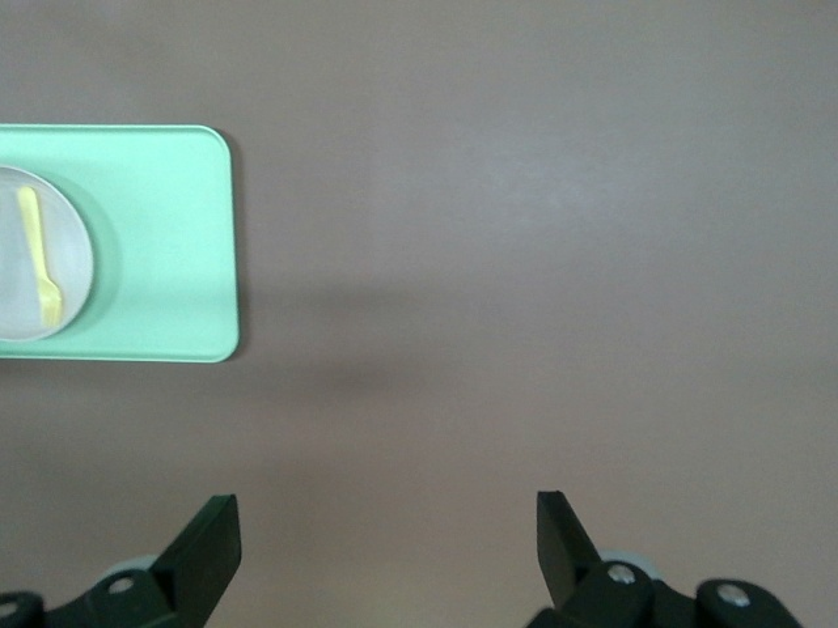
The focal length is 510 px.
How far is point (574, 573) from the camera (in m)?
0.113
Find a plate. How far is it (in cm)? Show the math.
Pixel: (68, 247)
Edge pixels: (47, 182), (47, 336)
Size in the image = 336 − 182 = 154 px
Physical size ≈ 17.7 cm
Distance from the camera = focal length × physical size / size in the image = 510 × 17.7 / 154 = 58.6 cm
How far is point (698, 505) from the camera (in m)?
0.599
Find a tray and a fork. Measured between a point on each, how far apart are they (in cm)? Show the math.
Tray: at (149, 189), depth ≈ 56.6 cm
Fork: at (50, 300), depth ≈ 58.4 cm
Difference in the image plane ≈ 17.8 cm
Depth difference = 58.4 − 56.6 = 1.8 cm
Total distance = √(difference in the image plane² + depth difference²) = √(17.8² + 1.8²) = 17.9 cm
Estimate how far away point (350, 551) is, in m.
0.632
